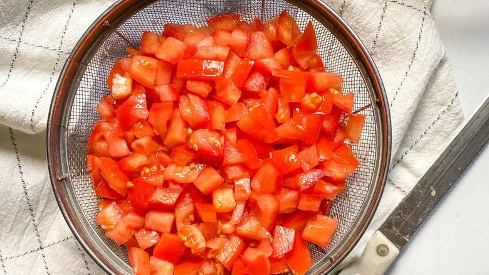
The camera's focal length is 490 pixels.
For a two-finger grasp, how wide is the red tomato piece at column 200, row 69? About 1.2 cm
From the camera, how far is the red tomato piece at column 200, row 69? About 28.5 cm
